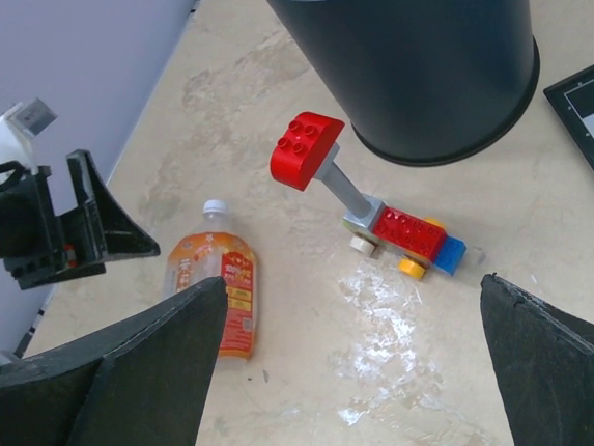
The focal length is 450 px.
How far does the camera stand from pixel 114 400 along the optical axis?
0.274 ft

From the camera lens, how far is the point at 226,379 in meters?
0.538

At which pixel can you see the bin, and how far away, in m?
[425,60], 0.357 m

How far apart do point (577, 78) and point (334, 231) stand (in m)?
0.308

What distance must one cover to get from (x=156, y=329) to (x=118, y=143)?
827 millimetres

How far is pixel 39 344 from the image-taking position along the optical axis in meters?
0.734

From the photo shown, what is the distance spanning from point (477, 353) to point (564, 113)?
254 mm

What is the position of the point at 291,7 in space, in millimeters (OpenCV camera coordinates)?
(-3, -163, 347)

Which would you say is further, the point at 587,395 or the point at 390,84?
the point at 390,84

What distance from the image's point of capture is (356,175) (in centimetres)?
54.8

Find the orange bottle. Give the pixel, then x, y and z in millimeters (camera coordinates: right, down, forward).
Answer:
[238, 279], at (-64, 65, 526)

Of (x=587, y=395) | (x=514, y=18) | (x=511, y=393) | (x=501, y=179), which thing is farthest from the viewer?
(x=501, y=179)

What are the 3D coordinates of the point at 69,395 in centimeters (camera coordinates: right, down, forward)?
(-3.4, 2.6, 7.1)

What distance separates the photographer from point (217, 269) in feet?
1.699

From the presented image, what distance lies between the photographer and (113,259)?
432 mm

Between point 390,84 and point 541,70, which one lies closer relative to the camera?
point 390,84

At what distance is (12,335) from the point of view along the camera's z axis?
78.8 cm

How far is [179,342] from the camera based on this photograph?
0.112 metres

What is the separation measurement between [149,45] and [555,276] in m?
0.793
